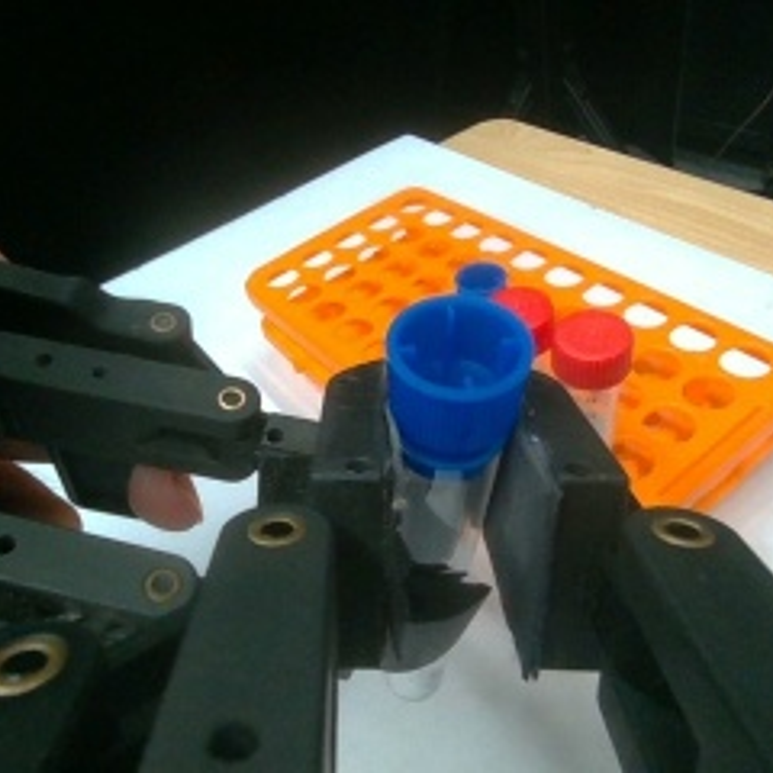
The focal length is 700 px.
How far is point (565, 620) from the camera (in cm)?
7.7
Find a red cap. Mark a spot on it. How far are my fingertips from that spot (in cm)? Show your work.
Where the fingertips would meet: pixel (424, 426), depth ~ 11.2 cm
Red cap: pixel (594, 339), depth ~ 18.1 cm
Forward = object depth - fingertip depth = 18.1 - 11.2 = 6.9 cm
Right of the fingertips ~ 4.9 cm
Down from the fingertips ~ -1.8 cm
Distance = sqrt(forward**2 + right**2 + down**2) = sqrt(6.9**2 + 4.9**2 + (-1.8)**2) = 8.7 cm
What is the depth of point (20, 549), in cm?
9.9
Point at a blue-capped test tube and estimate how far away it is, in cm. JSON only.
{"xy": [458, 346], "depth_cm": 7.6}
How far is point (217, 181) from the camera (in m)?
1.119
